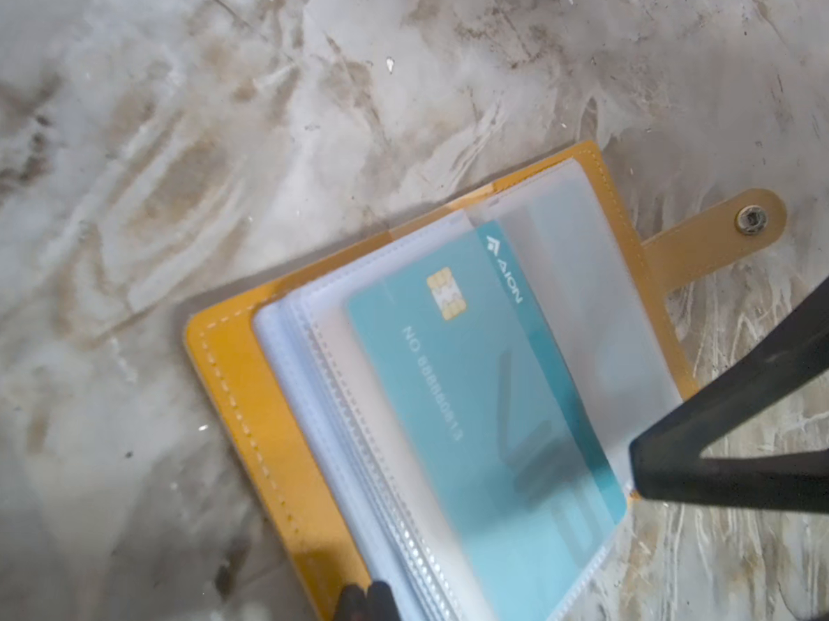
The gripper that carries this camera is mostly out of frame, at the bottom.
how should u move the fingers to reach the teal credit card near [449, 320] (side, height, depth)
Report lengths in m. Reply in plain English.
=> Relative to the jaws and in their own frame, the teal credit card is 0.022 m right, 0.042 m up and 0.043 m forward.
